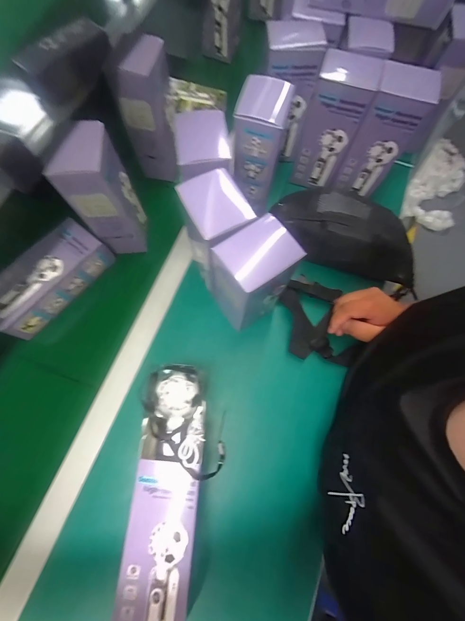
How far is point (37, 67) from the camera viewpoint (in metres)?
0.59

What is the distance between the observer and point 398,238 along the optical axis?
42.4 centimetres

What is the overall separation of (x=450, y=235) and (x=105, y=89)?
5.416ft

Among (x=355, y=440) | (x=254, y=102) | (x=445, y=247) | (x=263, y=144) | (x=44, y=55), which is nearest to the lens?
(x=355, y=440)

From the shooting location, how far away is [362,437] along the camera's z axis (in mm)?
270

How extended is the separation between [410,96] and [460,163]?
1.56 metres

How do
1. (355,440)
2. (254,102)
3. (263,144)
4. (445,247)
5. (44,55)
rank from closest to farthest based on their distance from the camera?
(355,440) < (263,144) < (254,102) < (44,55) < (445,247)

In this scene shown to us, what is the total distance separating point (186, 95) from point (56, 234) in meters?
0.38

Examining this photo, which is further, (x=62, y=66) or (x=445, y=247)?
(x=445, y=247)

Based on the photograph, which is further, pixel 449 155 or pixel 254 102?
pixel 449 155

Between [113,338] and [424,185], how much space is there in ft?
5.52

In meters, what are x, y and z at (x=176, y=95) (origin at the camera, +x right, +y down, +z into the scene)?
(-0.110, -0.423, 0.528)

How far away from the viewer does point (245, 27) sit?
2.126 feet

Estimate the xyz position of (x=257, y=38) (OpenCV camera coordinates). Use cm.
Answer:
(6.3, -69.4, 68.2)

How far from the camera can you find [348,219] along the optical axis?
0.43 m

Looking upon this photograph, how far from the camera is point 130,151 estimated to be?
1.604ft

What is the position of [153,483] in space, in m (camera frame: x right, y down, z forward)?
(-0.098, 0.215, 0.331)

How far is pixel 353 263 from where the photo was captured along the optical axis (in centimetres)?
45.2

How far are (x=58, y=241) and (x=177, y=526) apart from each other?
1.456ft

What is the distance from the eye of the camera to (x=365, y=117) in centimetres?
39.3

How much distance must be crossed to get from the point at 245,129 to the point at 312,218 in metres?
0.17

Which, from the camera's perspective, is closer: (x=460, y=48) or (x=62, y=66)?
(x=460, y=48)

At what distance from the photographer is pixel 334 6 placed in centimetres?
39.7
